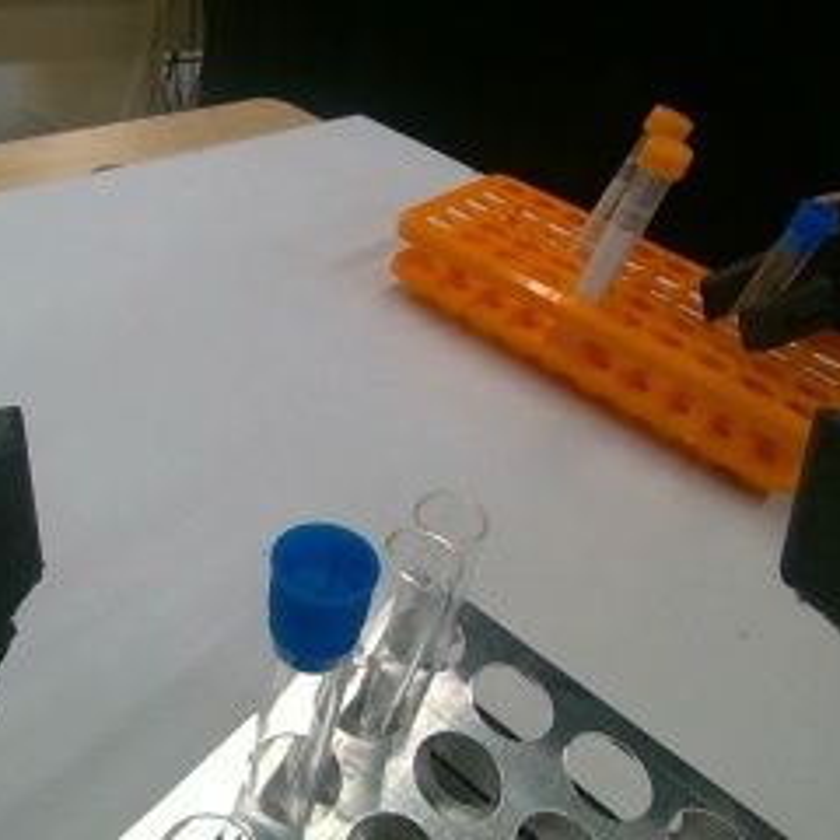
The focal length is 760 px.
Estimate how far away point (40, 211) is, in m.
0.44
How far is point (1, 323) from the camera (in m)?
0.35
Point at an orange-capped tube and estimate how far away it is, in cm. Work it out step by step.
Position in the image: (666, 155)
Edges: (594, 299), (672, 142)
Size in pixels = √((672 − 594)² + (299 − 142)²) = 175 px
Physical size ≈ 7.8 cm
Depth = focal length × physical size / size in pixels = 760 × 7.8 / 175 = 33.9 cm
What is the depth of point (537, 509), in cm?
32.9
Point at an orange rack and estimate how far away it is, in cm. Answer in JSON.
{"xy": [729, 400], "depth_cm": 34.4}
